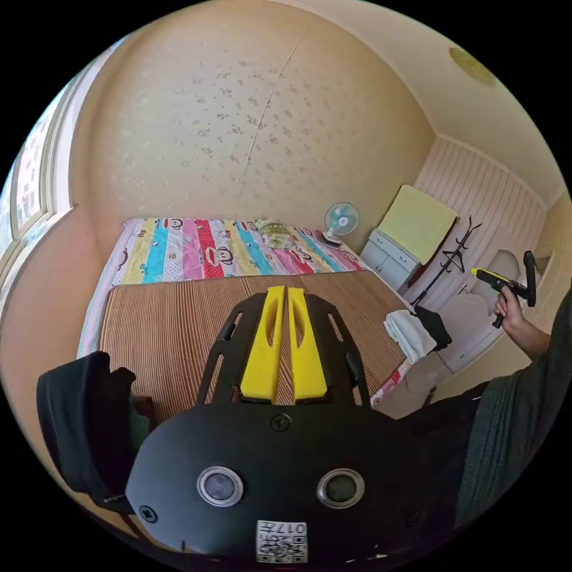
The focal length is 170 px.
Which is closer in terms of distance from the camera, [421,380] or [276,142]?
[276,142]

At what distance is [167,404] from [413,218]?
3489 mm

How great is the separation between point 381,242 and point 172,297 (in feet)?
9.914

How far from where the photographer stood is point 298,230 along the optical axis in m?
1.984

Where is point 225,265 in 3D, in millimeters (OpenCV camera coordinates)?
(-419, -174, 1083)

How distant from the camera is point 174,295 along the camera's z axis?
0.777 meters

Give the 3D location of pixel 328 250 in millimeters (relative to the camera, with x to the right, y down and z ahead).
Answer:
(456, -460, 1835)

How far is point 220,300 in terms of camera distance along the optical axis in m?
0.871

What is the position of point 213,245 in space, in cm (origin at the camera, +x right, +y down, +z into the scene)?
(-57.7, -35.6, 119.9)

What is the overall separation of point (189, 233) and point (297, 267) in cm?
96.0

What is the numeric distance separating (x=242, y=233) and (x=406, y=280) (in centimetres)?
255.7

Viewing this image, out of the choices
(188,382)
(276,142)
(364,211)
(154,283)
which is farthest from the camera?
(364,211)

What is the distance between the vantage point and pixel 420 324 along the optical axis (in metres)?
1.170

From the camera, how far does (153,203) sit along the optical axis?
109.9 centimetres

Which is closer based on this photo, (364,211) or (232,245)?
(232,245)

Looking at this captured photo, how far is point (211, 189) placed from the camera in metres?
1.296

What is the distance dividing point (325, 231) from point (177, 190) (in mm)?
1900

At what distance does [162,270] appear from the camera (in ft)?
2.806

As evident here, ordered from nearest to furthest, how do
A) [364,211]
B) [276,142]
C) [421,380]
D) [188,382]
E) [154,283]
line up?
[188,382] → [154,283] → [276,142] → [421,380] → [364,211]

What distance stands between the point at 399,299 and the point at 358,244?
162.7cm

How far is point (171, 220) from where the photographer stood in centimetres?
124.8

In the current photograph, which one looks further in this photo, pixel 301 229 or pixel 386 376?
pixel 301 229

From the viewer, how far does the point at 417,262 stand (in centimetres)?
213.7
